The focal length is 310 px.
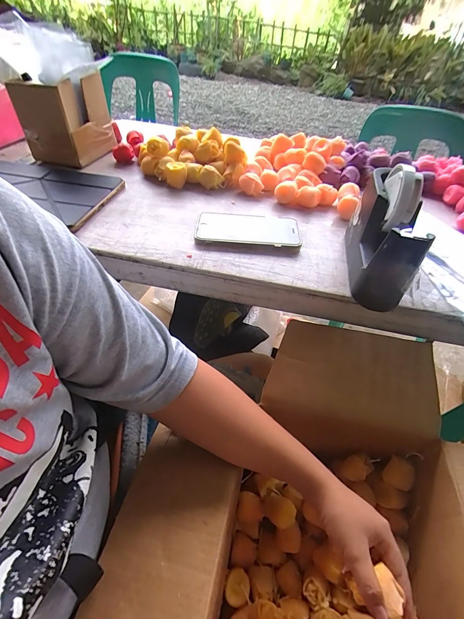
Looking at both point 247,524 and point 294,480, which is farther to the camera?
point 247,524

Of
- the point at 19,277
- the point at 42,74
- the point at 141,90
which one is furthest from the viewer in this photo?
the point at 141,90

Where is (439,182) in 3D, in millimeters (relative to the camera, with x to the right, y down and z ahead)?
(424, -259, 637)

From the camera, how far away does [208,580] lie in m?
0.291

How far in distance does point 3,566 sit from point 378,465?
1.440 feet

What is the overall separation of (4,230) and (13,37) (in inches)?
24.23

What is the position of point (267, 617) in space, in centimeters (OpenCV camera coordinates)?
(4.2, 36.4, 36.8)

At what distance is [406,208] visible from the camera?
371 millimetres

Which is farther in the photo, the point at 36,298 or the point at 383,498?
the point at 383,498

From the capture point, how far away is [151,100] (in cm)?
139.8

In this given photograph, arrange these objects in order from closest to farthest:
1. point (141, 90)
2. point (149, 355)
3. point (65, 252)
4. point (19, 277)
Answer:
point (19, 277) < point (65, 252) < point (149, 355) < point (141, 90)

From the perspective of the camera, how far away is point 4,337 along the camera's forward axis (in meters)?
0.193

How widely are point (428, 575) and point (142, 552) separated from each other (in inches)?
13.13

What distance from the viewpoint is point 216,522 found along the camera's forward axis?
1.047 ft

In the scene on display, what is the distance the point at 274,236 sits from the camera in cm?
46.1

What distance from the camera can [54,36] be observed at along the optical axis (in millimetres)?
531

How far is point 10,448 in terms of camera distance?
0.658 feet

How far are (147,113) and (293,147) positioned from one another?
3.594ft

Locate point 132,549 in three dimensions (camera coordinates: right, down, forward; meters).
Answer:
(-0.100, 0.240, 0.312)

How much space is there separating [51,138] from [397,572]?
2.585 ft

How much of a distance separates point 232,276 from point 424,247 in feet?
0.728

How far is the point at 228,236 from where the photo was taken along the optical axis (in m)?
0.455
